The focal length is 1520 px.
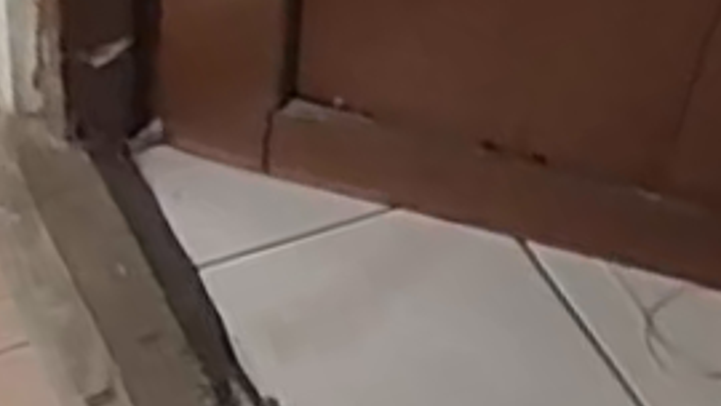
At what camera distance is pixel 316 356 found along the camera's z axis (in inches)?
45.85

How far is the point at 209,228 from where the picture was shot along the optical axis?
1.254 m

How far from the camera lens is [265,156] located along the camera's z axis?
1293mm

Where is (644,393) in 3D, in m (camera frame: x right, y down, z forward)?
(0.217, 0.146, 1.173)

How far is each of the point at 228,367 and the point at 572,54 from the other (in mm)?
359

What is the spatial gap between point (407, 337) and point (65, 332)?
0.265m

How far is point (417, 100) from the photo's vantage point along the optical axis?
1.215 meters

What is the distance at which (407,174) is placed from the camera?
1252 mm

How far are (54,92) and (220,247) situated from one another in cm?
19.4

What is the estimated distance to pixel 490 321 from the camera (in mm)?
1187

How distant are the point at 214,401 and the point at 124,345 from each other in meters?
0.081

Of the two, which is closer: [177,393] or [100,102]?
[177,393]

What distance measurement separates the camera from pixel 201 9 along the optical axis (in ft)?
3.959

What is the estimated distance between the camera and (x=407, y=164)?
1245 millimetres

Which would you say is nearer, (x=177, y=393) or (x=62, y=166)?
(x=177, y=393)

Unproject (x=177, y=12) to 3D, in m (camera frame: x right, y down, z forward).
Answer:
(-0.145, -0.152, 1.209)

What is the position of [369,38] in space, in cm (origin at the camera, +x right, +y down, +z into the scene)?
(0.7, -12.9, 120.1)

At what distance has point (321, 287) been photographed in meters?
1.209

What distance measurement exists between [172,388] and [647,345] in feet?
1.221

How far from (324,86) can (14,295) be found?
29.8cm
